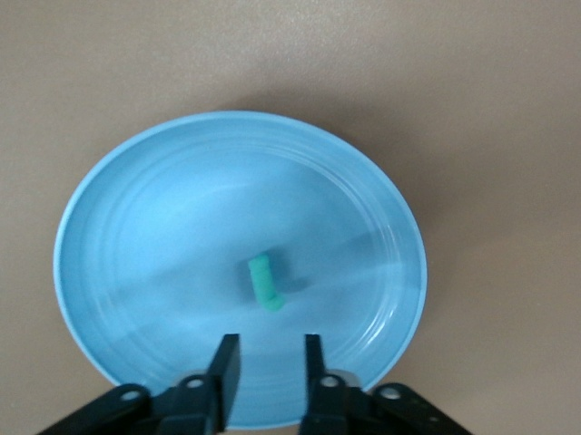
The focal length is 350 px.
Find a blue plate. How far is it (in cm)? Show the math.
Pixel: (204, 192)
Endpoints: (70, 199), (414, 331)
Apparent size = sqrt((414 - 70)^2 + (331 - 199)^2) = 368 px
Real size: about 19.3 cm
Depth = focal length * real size / apparent size = 350 * 19.3 / 368 = 18.4 cm
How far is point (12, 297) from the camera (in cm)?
21.4
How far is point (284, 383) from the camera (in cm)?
22.7
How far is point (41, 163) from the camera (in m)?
0.19
